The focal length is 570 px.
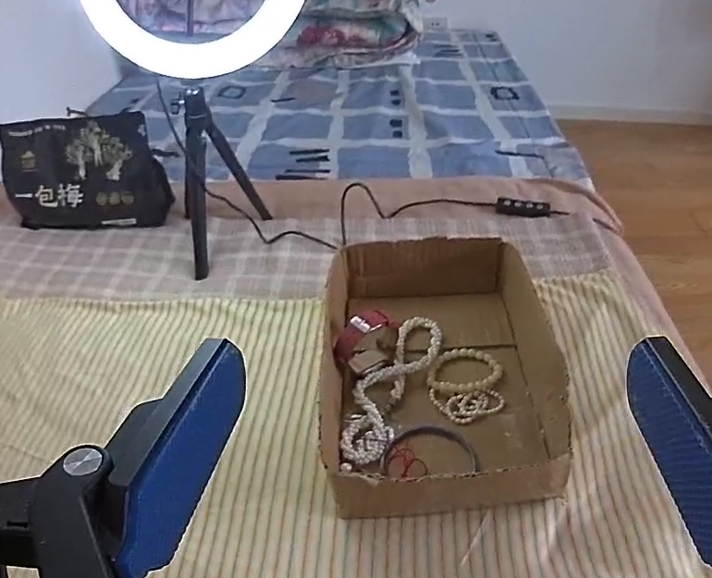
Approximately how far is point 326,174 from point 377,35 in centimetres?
57.2

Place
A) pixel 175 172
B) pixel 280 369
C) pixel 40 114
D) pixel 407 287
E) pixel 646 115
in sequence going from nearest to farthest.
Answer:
1. pixel 280 369
2. pixel 407 287
3. pixel 175 172
4. pixel 40 114
5. pixel 646 115

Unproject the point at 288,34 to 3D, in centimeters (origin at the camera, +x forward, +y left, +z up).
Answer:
(122.1, 16.8, 58.0)

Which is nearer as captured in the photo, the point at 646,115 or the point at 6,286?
the point at 6,286

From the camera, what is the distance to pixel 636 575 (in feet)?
1.040

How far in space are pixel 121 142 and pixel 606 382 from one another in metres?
0.596

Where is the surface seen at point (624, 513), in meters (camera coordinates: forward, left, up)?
(0.360, -0.186, -0.172)

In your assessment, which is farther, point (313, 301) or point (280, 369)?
point (313, 301)

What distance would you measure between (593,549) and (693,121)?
191.1 cm

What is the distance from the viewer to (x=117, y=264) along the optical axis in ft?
2.079

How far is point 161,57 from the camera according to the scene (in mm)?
530

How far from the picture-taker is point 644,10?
59.72 inches

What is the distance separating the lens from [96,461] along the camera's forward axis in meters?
0.081

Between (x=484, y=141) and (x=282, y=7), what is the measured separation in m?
0.508

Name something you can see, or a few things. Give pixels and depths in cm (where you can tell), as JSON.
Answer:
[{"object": "long pearl necklace", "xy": [388, 390]}, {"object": "black bag", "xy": [83, 178], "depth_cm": 66.4}, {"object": "shallow cardboard box", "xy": [444, 487], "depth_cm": 34.5}, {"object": "bed", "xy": [356, 113], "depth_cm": 103.5}, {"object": "red watch strap", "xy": [354, 337], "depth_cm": 45.6}]

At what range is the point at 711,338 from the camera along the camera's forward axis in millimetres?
917

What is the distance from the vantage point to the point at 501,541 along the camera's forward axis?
359 millimetres

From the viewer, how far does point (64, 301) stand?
57.4 cm
